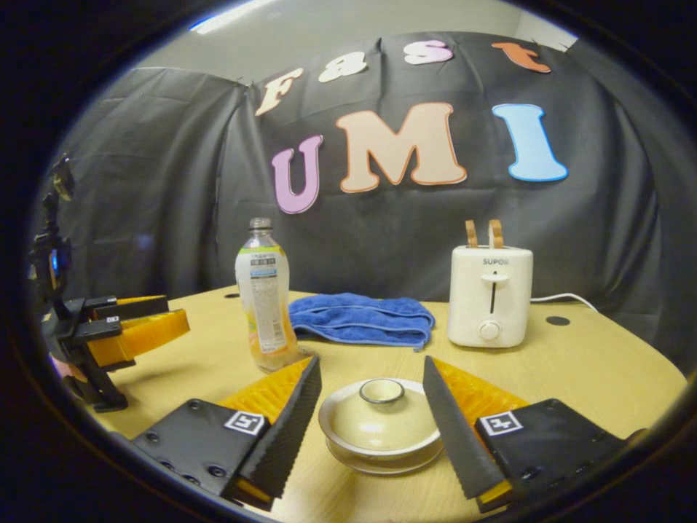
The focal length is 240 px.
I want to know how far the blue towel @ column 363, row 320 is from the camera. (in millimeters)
412
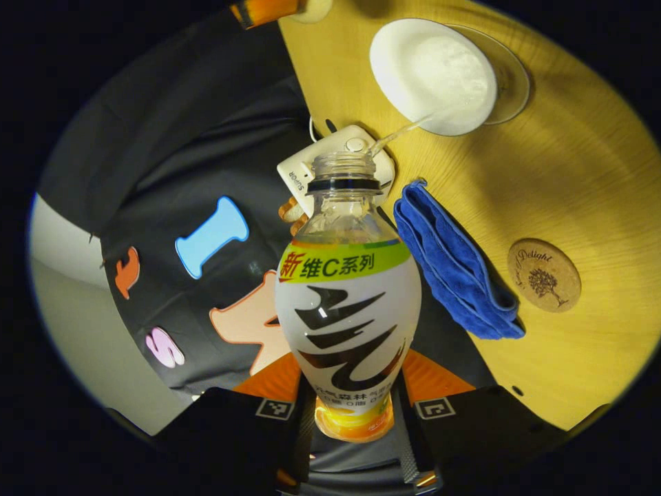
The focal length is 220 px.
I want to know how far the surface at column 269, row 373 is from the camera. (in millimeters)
93
